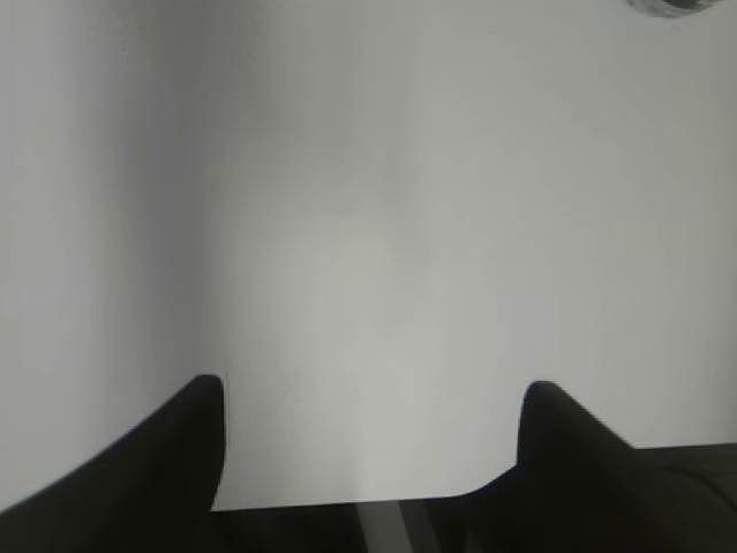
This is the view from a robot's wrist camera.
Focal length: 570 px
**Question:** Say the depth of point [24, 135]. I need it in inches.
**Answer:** Estimated at 12.3in.

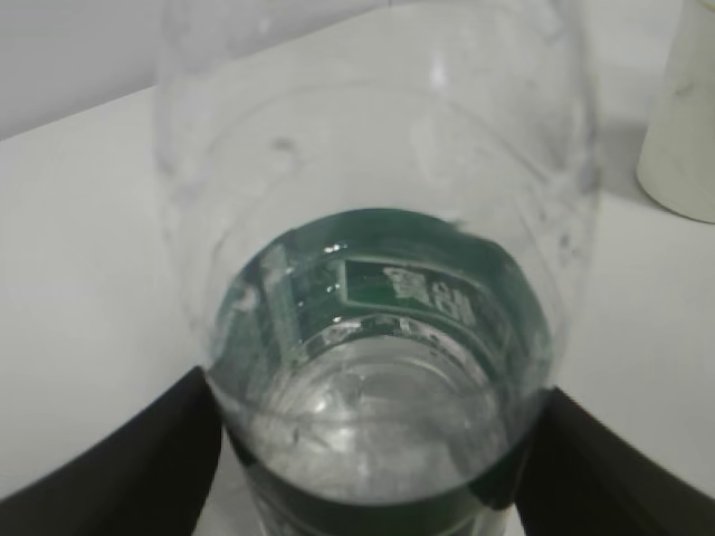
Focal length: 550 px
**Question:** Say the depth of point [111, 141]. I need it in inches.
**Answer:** Estimated at 12.3in.

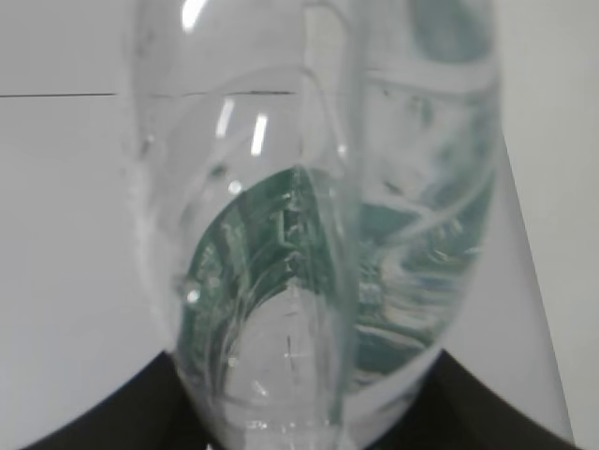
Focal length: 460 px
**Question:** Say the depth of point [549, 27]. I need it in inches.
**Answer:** Estimated at 15.4in.

